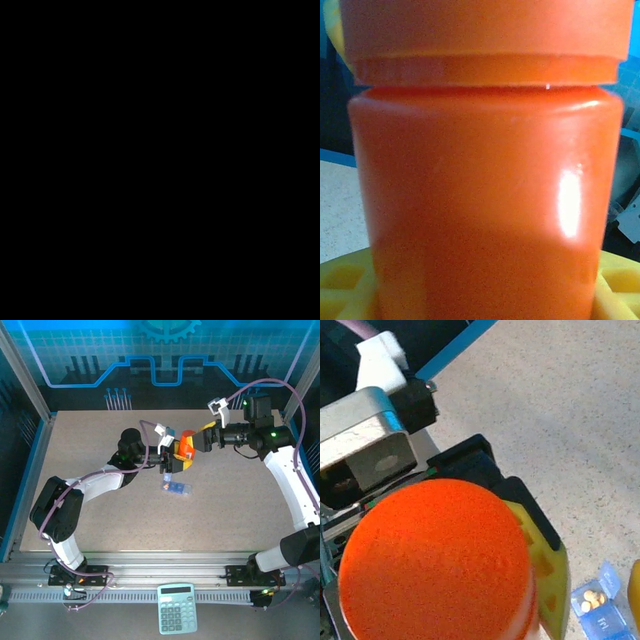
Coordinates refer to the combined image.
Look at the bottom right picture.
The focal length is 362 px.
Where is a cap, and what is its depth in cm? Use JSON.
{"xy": [435, 574], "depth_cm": 8.1}
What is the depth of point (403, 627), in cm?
7.5
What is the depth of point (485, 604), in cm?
7.7
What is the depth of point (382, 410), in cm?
12.7
